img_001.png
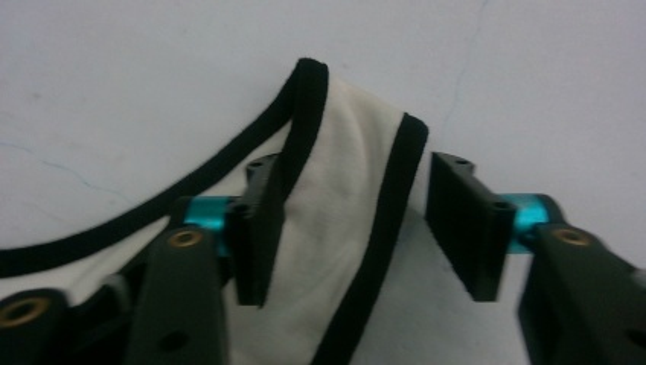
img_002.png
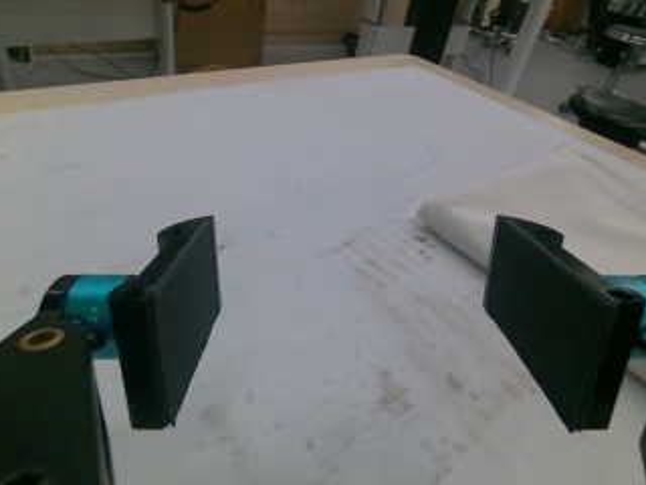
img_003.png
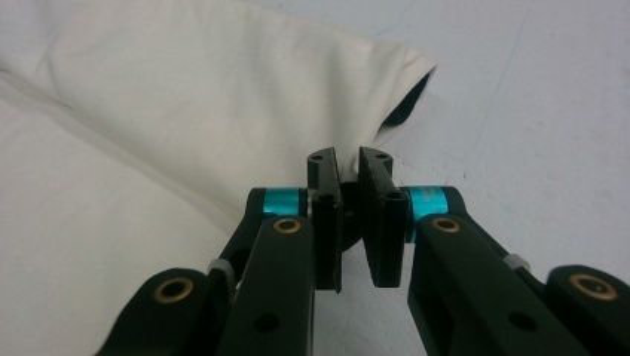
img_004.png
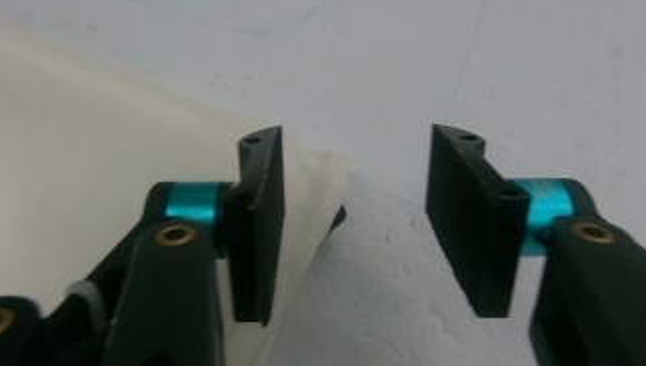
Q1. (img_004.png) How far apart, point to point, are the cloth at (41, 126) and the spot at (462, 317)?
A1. I'd say 6.4 inches.

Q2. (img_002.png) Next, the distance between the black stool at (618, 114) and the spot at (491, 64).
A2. My estimate is 54.0 inches.

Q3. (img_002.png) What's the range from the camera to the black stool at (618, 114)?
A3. Close to 51.8 inches.

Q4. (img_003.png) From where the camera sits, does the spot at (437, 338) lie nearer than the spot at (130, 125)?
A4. yes

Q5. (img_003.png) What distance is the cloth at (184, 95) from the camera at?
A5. It's roughly 6.5 inches from the lens.

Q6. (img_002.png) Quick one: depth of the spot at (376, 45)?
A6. About 77.1 inches.

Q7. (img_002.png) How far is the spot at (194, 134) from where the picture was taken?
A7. 13.5 inches.

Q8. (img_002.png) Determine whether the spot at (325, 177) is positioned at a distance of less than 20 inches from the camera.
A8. yes

